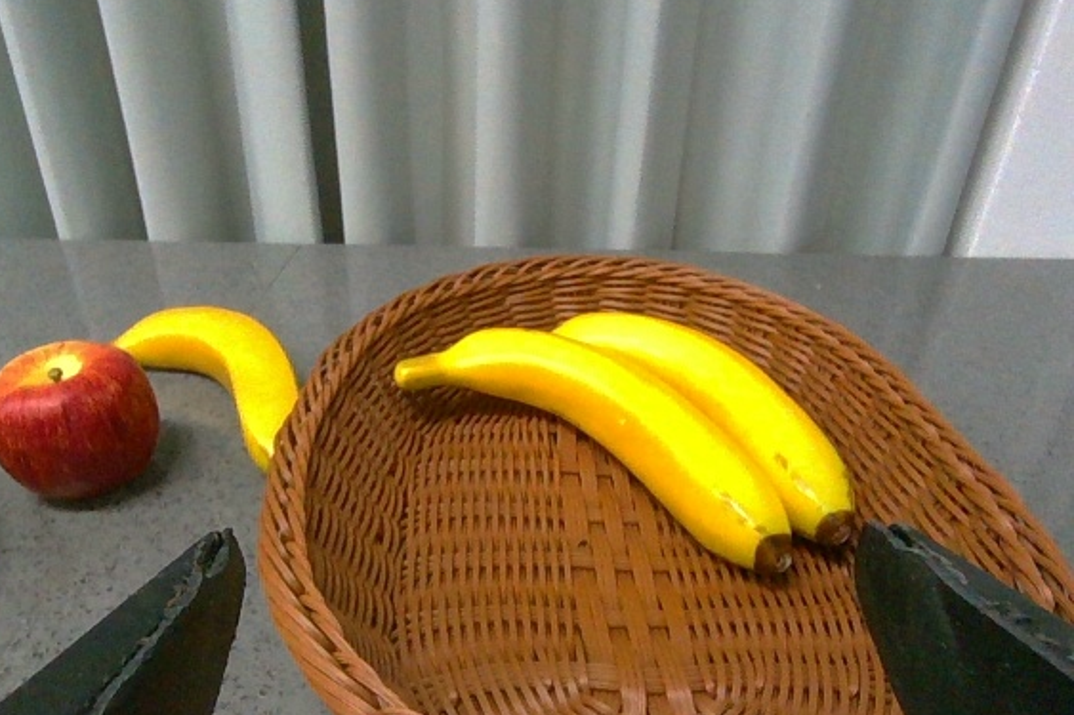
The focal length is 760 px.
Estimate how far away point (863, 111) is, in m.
0.603
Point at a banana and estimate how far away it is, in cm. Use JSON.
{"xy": [664, 441], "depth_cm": 32.2}
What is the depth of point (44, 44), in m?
0.590
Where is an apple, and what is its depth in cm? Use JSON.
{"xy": [71, 405], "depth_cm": 32.4}
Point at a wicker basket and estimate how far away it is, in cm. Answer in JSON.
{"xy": [508, 624], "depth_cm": 27.6}
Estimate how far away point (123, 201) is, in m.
0.673
